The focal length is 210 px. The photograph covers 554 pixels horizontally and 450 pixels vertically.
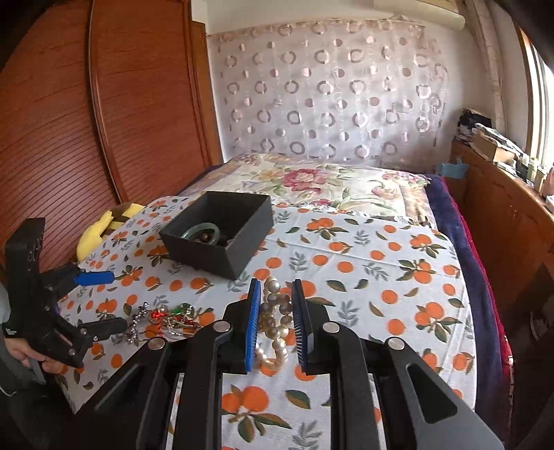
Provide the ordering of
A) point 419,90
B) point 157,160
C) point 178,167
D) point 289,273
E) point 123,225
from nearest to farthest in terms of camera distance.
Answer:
point 289,273
point 123,225
point 157,160
point 178,167
point 419,90

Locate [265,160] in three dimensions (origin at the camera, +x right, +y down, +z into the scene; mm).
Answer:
(-76, -514, 1433)

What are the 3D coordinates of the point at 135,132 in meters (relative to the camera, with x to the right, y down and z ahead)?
(-0.694, -0.502, 0.802)

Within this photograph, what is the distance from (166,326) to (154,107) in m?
1.143

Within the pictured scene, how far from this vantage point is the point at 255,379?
163 millimetres

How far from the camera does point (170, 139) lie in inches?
40.90

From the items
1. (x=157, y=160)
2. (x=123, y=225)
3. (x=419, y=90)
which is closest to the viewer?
(x=123, y=225)

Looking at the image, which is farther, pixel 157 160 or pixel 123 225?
pixel 157 160

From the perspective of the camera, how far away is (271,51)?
4.937 ft

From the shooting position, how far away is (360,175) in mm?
1152

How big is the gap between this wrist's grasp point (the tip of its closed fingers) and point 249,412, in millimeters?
122

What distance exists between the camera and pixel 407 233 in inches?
11.87

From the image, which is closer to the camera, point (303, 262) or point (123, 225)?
point (303, 262)

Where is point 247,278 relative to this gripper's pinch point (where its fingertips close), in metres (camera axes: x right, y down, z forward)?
(-0.038, 0.021, 0.140)

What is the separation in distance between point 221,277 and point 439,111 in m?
2.197

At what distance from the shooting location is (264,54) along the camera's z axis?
5.058 ft

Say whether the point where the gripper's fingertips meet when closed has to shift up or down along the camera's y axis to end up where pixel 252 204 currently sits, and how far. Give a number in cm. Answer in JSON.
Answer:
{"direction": "up", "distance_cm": 8.2}

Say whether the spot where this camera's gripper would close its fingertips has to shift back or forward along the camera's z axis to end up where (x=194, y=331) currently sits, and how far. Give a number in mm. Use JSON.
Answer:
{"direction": "forward", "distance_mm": 80}

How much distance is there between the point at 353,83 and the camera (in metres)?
1.483

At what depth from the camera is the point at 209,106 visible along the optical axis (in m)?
1.894

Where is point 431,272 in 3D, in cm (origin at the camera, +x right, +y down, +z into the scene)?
(21.3, 5.3, 23.1)

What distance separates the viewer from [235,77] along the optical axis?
1763 millimetres

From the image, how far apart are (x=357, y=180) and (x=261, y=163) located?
2.117 feet

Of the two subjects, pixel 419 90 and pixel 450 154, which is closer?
pixel 419 90

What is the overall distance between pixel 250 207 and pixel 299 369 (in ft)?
0.812

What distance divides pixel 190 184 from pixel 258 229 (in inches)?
43.21

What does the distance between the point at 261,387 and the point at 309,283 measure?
135 mm
